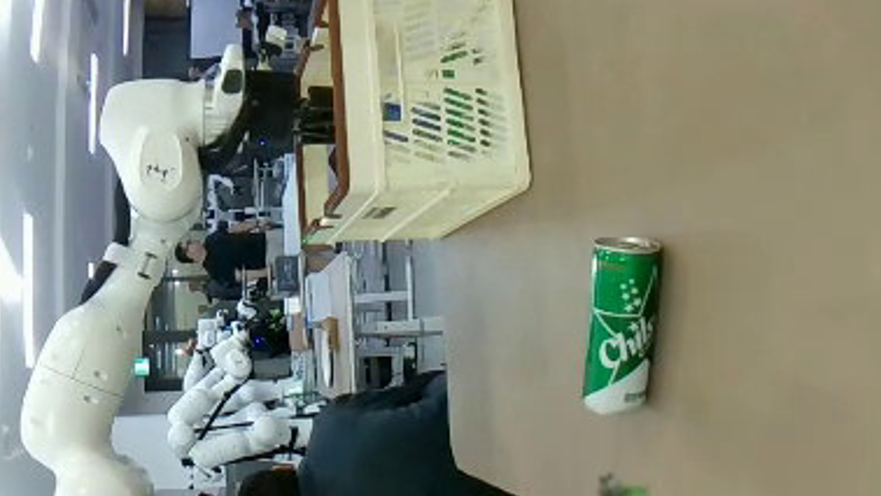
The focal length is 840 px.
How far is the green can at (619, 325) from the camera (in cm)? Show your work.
True size ≈ 4.9 cm
Opposite edges: (590, 323), (653, 328)
Apparent size = sqrt((653 - 590)^2 + (328 - 323)^2) = 63 px
Distance = focal length * true size / apparent size = 840 * 4.9 / 63 = 65.3 cm
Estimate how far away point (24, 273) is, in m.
4.24
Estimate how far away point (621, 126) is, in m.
0.68
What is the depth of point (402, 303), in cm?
435.5
